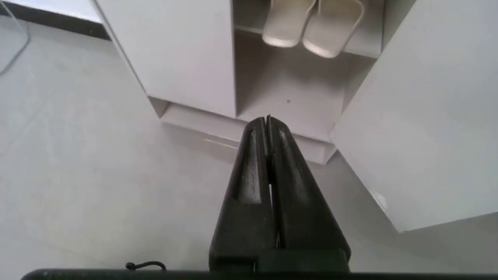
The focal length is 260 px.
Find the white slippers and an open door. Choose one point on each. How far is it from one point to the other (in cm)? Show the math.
White slippers: pixel (315, 23), depth ≈ 52.5 cm
Open door: pixel (436, 117), depth ≈ 39.4 cm
Difference across the image ≈ 25.5 cm
Depth difference = 52.5 - 39.4 = 13.1 cm
Straight-line distance = √(difference across the image² + depth difference²) = √(25.5² + 13.1²) = 28.7 cm
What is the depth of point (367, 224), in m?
0.763
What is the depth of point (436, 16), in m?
0.336
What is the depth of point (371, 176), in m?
0.595
